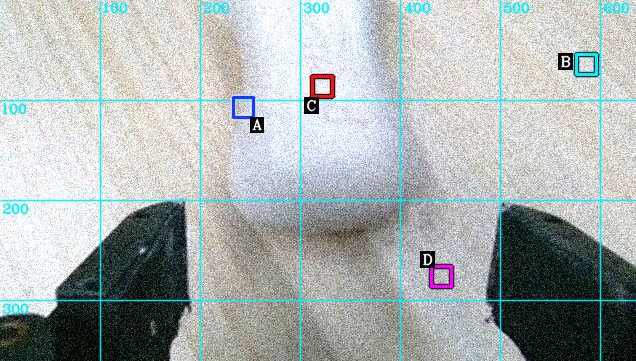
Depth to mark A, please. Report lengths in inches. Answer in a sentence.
I'd say 5.1 inches.

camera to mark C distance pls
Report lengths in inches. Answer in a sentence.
The depth is 4.8 inches.

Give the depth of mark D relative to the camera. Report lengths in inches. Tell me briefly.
About 5.6 inches.

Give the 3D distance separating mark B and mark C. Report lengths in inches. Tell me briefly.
Straight line: 4.0 inches.

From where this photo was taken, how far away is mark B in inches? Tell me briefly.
Depth: 6.6 inches.

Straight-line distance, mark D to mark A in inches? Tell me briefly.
Roughly 2.9 inches in a straight line.

